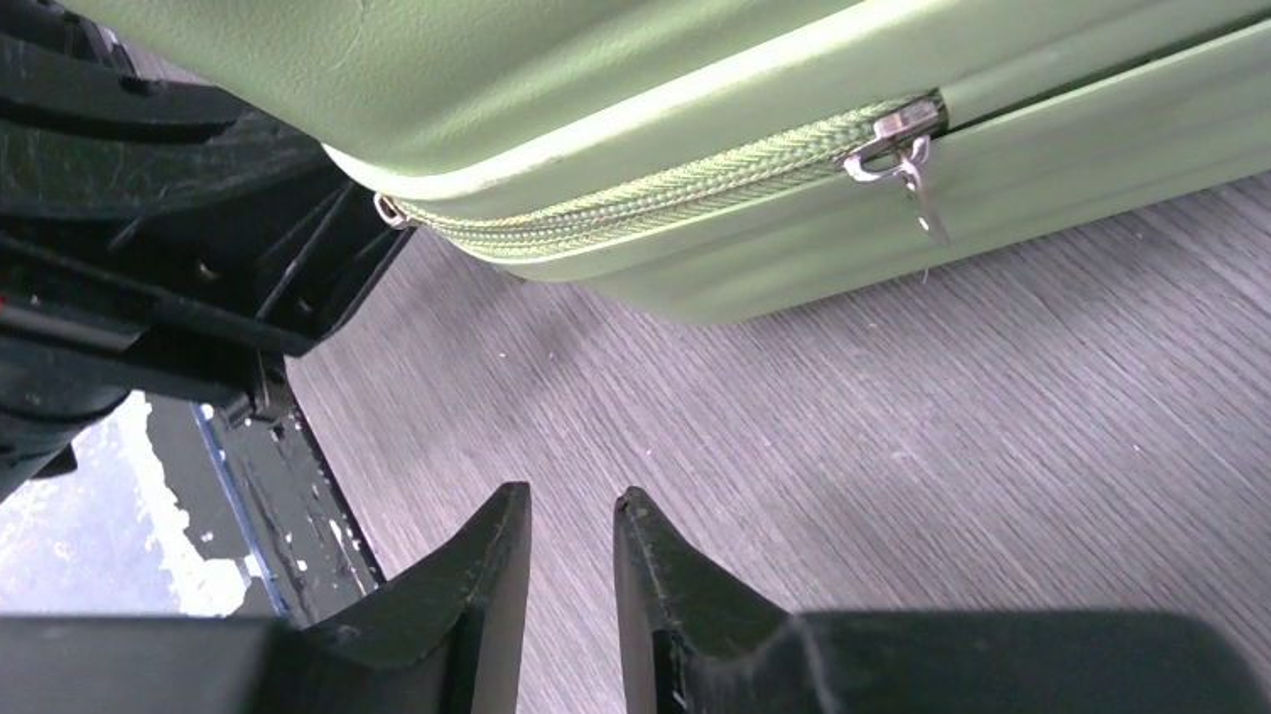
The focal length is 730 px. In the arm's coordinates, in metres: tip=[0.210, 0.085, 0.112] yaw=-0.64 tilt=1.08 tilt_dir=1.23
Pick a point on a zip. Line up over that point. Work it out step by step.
Zip: at (866, 144)
Where the gripper would land: (728, 504)
Gap right in the picture ≈ 0.064 m
Gap up in the picture ≈ 0.048 m
Picture right, in the arm's axes = (cos(yaw), sin(yaw)) = (cos(-0.64), sin(-0.64)) = (0.802, -0.597)
Picture up, in the arm's axes = (-sin(yaw), cos(yaw)) = (0.597, 0.802)
Move = gap right · picture right + gap up · picture up = 0.064 · (0.802, -0.597) + 0.048 · (0.597, 0.802) = (0.080, 0.000) m
New position = tip + move = (0.210, 0.085) + (0.080, 0.000) = (0.290, 0.085) m
Distance to move = √(0.080² + 0.000²) = 0.080 m
Lined up to begin with (within 0.02 m)? 0.080 ≥ 0.02, so no
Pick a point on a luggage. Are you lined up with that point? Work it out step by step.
Luggage: at (723, 159)
Where the gripper would land: (728, 504)
Gap right in the picture ≈ 0.044 m
Gap up in the picture ≈ 0.050 m
Picture right, in the arm's axes = (cos(yaw), sin(yaw)) = (cos(-0.64), sin(-0.64)) = (0.802, -0.597)
Picture up, in the arm's axes = (-sin(yaw), cos(yaw)) = (0.597, 0.802)
Move = gap right · picture right + gap up · picture up = 0.044 · (0.802, -0.597) + 0.050 · (0.597, 0.802) = (0.065, 0.014) m
New position = tip + move = (0.210, 0.085) + (0.065, 0.014) = (0.275, 0.099) m
Distance to move = √(0.065² + 0.014²) = 0.066 m
Lined up (within 0.02 m)? 0.066 ≥ 0.02, so no
